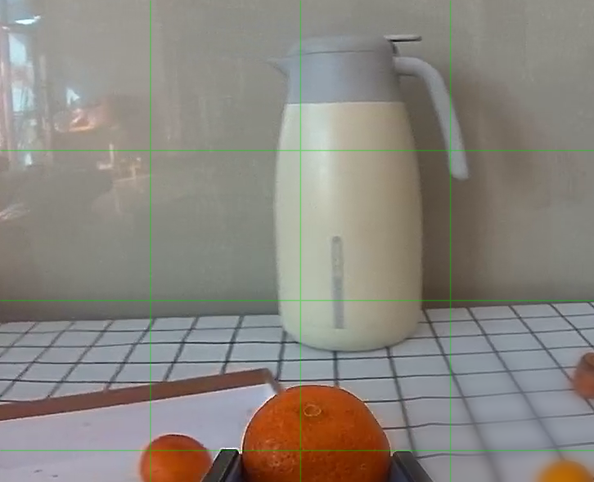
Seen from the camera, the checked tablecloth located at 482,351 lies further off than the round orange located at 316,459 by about 38.0 centimeters.
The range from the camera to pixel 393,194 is 51.1 centimeters.
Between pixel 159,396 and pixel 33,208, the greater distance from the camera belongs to pixel 33,208.
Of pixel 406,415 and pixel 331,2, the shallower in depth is pixel 406,415.
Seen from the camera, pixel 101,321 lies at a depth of 63.4 centimeters.
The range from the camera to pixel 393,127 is 50.6 centimeters.
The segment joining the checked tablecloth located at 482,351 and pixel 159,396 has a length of 28.3 centimeters.
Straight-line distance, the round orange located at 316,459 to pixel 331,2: 56.1 centimeters.
